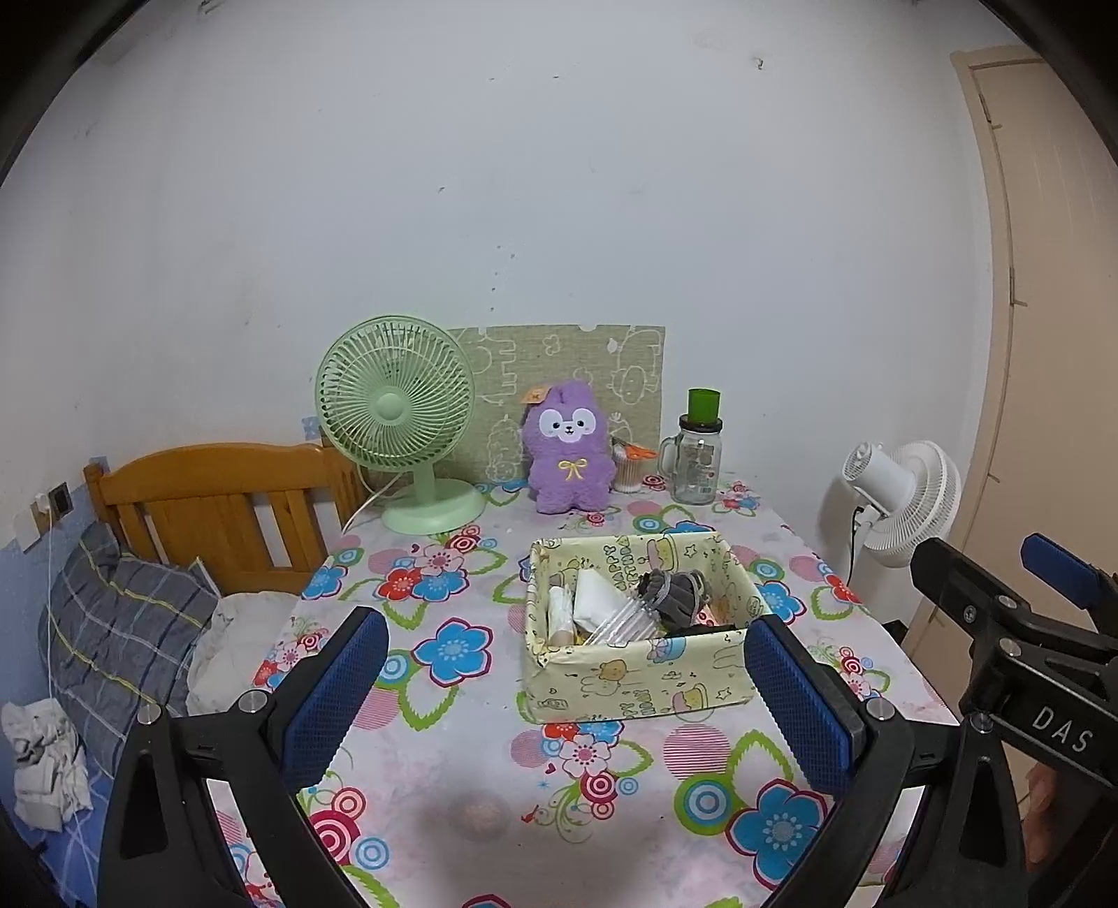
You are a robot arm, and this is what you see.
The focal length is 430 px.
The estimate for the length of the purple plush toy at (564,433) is 8 inches.
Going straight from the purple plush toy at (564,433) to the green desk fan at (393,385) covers 11 inches.
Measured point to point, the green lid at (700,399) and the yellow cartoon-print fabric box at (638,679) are 19 inches apart.
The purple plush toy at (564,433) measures 5 inches across.
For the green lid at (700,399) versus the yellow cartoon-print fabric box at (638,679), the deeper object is the green lid.
